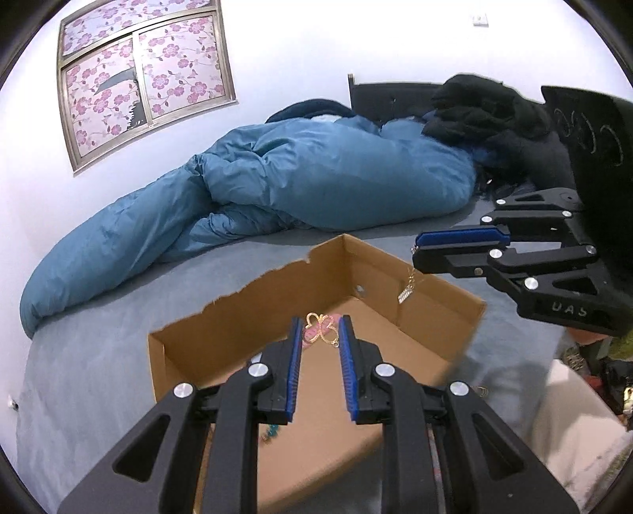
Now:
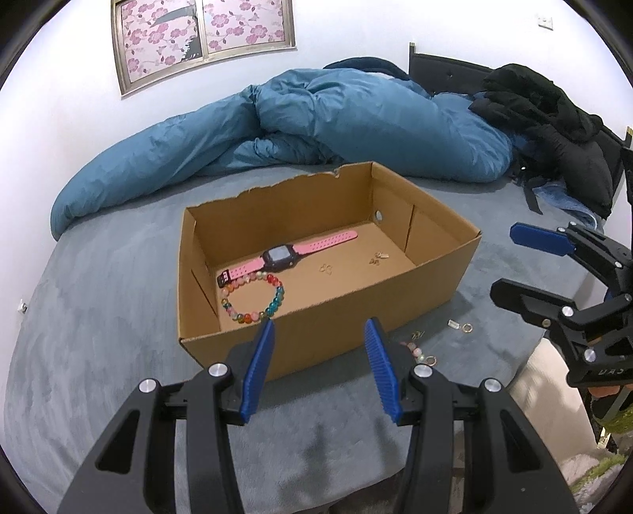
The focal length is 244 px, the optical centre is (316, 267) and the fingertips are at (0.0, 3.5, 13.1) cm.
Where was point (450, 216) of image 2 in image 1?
[447, 291]
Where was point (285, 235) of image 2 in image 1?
[264, 336]
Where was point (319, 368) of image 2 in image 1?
[339, 483]
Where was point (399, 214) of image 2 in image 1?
[384, 288]
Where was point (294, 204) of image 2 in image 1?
[268, 303]
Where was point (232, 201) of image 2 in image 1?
[197, 317]
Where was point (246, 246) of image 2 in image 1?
[226, 357]
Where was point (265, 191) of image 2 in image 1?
[232, 298]
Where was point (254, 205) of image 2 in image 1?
[224, 315]
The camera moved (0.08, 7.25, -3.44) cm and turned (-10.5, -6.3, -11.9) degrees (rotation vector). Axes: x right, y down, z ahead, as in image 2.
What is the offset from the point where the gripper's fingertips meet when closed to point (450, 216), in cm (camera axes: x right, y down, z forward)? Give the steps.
In image 1: (447, 291)
Lens distortion: too large to triangulate
Depth: about 25.0 cm
Right of the camera: about 15.6 cm
Down from the camera: about -5.9 cm
Offset = (right, down, depth) - fingertips = (15.6, -5.9, 25.0) - (0.0, 3.5, 13.1) = (15.6, -9.4, 11.9) cm
Would closing now pinch that exact spot? no
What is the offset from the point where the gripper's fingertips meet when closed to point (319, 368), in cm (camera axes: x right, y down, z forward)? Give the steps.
In image 1: (339, 483)
Lens distortion: too large to triangulate
Depth: about 23.8 cm
Right of the camera: about 0.2 cm
Down from the camera: about 10.5 cm
Offset = (right, down, depth) - fingertips = (0.2, 10.5, 23.8) - (0.0, 3.5, 13.1) = (0.2, 7.0, 10.7) cm
Would closing now pinch that exact spot? no
